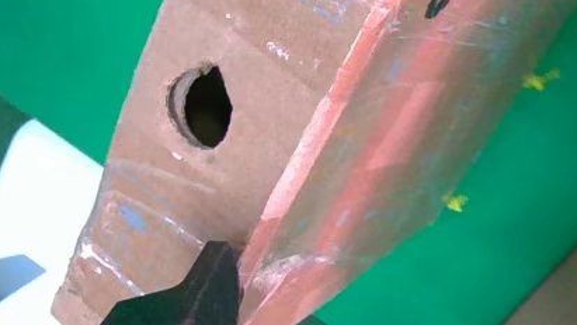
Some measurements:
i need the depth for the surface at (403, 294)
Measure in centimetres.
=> About 43.4 centimetres.
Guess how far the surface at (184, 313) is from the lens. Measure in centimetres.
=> About 12.0 centimetres.
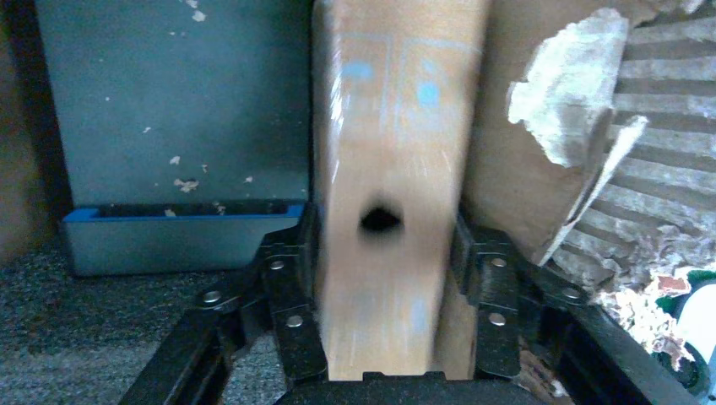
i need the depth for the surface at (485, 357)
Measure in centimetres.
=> About 8.1 centimetres.
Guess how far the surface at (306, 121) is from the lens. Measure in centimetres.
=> About 25.8 centimetres.
